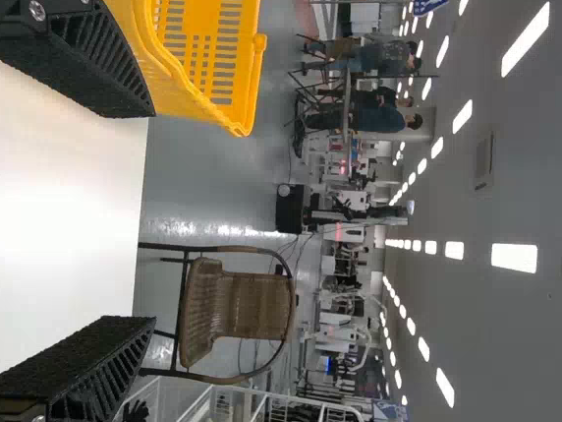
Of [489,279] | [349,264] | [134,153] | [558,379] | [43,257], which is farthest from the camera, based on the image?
[349,264]

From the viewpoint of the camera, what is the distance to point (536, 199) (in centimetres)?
373.3

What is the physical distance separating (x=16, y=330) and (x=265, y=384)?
184.79 inches

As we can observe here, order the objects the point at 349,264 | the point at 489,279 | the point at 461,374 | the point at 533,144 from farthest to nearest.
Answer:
the point at 349,264
the point at 461,374
the point at 489,279
the point at 533,144

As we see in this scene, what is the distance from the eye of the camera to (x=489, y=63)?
5293 millimetres

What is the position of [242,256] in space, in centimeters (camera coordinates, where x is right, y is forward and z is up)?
(-34.1, 344.9, -40.3)

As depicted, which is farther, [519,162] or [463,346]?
[463,346]

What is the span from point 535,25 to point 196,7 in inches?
186.72

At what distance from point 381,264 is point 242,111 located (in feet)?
30.124

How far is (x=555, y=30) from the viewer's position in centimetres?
361.3

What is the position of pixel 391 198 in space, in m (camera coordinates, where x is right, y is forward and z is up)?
(2.913, 10.128, 0.333)

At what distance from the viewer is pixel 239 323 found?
1.846 m

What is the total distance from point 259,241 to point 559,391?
291.2 centimetres

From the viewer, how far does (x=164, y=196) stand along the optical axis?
81.87 inches

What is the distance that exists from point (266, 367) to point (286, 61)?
3818 millimetres

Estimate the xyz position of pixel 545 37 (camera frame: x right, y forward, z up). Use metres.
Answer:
(2.649, 3.780, 1.736)

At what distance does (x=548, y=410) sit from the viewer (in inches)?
127.22

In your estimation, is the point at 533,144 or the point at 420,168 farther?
the point at 420,168

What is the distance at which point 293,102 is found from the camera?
5.099 meters

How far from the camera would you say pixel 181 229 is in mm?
2291

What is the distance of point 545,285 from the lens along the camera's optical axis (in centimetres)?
343.3

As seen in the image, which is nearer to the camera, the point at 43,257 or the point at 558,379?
the point at 43,257

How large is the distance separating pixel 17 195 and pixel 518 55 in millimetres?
5277
